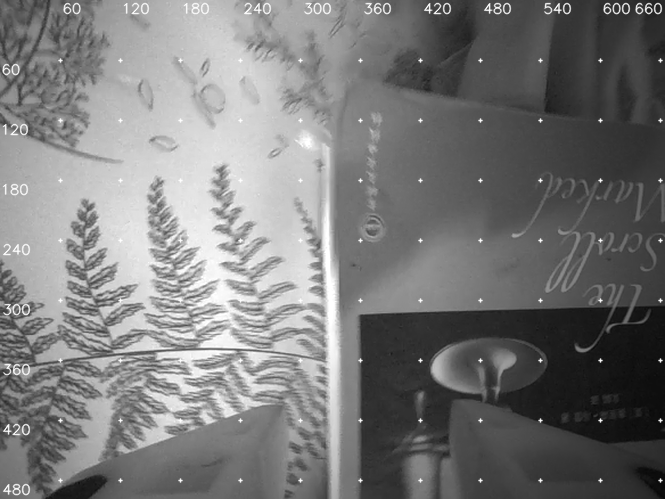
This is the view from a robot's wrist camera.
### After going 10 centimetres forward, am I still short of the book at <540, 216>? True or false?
False.

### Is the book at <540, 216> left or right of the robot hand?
Right.

